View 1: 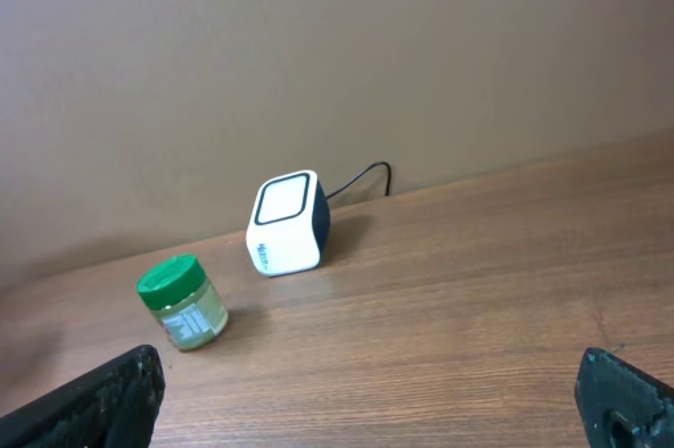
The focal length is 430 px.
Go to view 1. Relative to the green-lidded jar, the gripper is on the right.
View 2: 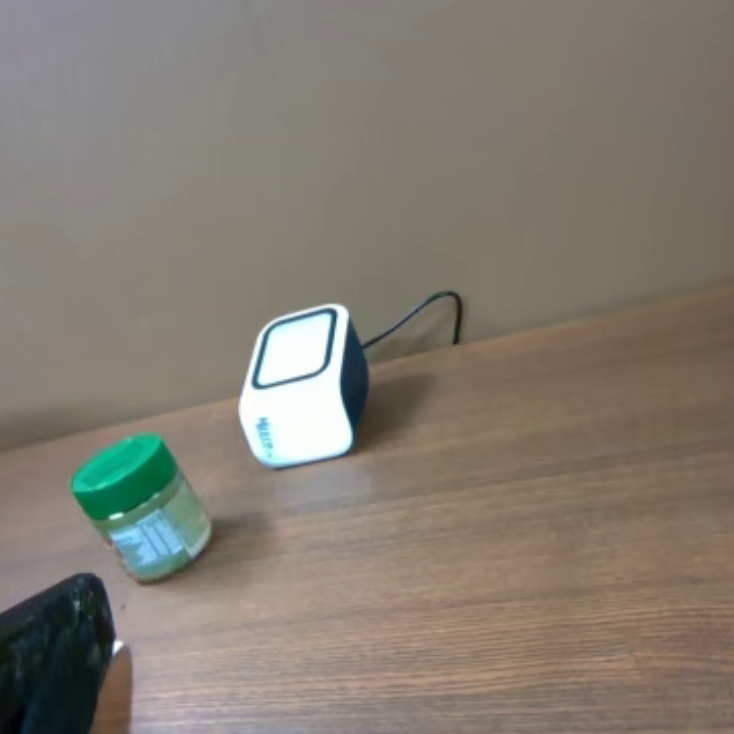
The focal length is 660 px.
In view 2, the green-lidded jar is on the left.
